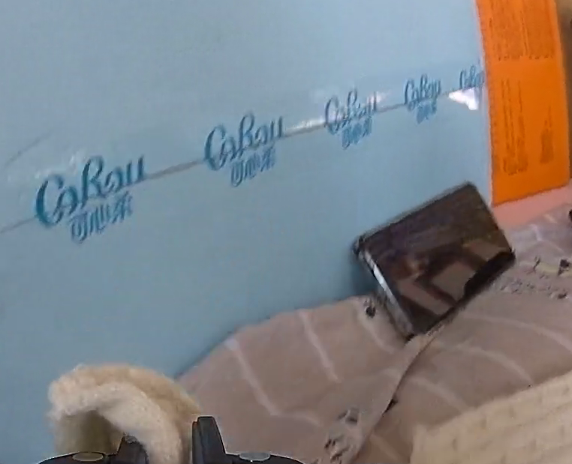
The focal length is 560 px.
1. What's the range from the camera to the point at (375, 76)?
approx. 36 centimetres
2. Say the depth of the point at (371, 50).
approx. 35 centimetres
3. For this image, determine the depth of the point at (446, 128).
approx. 43 centimetres
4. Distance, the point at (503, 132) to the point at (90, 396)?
approx. 56 centimetres
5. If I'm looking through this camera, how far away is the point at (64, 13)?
approx. 21 centimetres
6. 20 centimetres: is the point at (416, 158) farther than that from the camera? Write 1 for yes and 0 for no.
1
